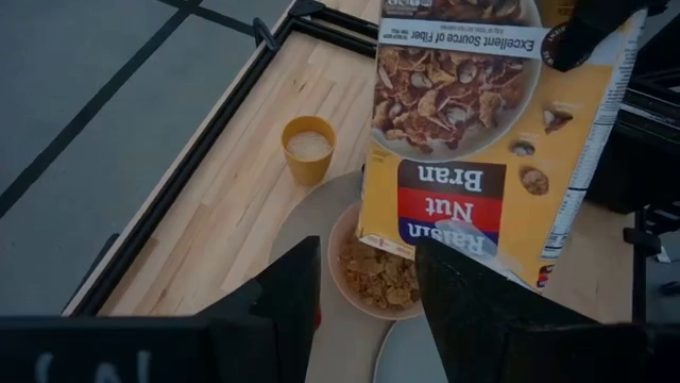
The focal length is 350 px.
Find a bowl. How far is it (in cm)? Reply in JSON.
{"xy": [345, 225], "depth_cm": 48.8}
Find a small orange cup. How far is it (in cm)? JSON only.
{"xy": [308, 169], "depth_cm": 50.6}
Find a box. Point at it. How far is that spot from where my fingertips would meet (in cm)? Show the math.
Where the fingertips would meet: pixel (374, 255), depth ≈ 11.0 cm
Box: pixel (492, 123), depth ≈ 32.4 cm
Ahead = object depth - fingertip depth = 32.4 - 11.0 = 21.4 cm
Right of the fingertips ≈ 13.1 cm
Down from the fingertips ≈ -8.6 cm
Total distance = √(ahead² + right² + down²) = √(21.4² + 13.1² + (-8.6)²) = 26.5 cm
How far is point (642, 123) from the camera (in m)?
0.487
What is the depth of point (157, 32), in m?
1.853
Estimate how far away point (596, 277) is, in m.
0.551
